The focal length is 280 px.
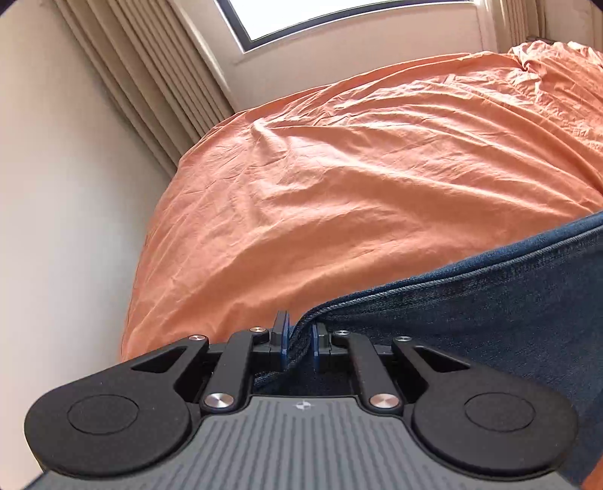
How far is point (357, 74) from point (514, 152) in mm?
1143

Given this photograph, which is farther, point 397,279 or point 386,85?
point 386,85

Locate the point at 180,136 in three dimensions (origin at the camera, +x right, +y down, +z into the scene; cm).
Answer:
(-60.2, -57.3, 121.7)

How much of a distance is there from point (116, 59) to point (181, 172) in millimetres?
915

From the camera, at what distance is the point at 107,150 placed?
97.3 cm

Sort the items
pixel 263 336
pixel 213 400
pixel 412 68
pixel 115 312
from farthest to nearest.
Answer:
1. pixel 115 312
2. pixel 412 68
3. pixel 263 336
4. pixel 213 400

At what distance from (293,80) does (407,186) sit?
3.811 ft

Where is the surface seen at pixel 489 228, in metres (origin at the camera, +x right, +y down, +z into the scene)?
(0.231, -0.029, 0.288)

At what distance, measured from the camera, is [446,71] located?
56.0cm

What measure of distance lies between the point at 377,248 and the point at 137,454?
315 millimetres

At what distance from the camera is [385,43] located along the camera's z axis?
1092 mm

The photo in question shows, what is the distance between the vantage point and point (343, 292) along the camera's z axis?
0.308m

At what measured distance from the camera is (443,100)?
475mm

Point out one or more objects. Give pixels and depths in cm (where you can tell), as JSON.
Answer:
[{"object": "orange sheet", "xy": [339, 181], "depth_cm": 40.4}, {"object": "bright window", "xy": [339, 14]}]

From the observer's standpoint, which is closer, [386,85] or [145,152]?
[386,85]

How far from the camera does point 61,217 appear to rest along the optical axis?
700 mm

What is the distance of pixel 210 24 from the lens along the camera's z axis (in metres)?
0.964

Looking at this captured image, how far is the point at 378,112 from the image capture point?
52.2cm
